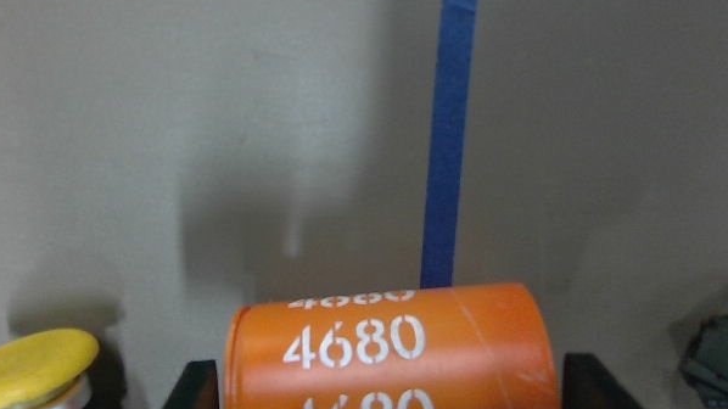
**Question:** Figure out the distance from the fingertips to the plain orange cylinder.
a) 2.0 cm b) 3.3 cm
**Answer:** b) 3.3 cm

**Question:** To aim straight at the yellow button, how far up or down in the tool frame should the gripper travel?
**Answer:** Up by 0.3 cm

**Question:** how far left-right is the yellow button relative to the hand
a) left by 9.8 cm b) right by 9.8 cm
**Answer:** a) left by 9.8 cm

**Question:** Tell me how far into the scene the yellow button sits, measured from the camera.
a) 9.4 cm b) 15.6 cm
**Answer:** b) 15.6 cm

